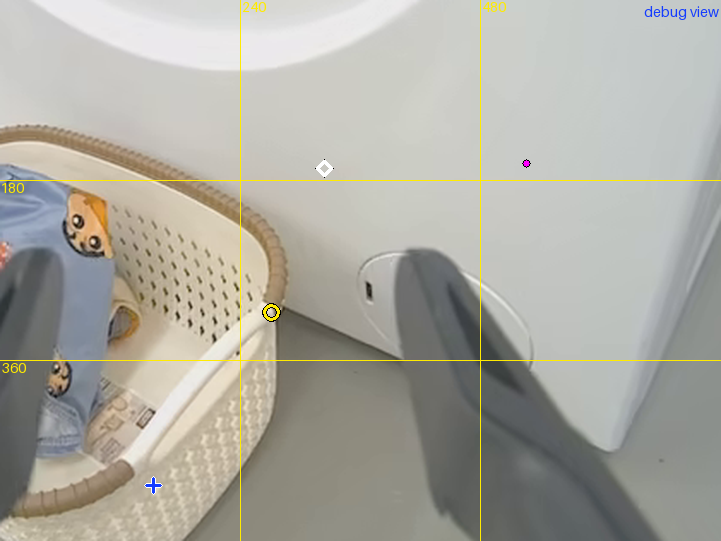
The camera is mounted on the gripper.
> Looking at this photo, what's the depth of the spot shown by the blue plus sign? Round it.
0.40 metres.
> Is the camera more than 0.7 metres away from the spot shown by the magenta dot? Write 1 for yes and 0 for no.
0
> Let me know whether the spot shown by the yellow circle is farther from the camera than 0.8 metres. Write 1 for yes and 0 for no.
0
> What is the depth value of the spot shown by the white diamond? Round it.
0.46 metres.
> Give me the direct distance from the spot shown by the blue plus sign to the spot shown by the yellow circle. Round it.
0.10 metres.
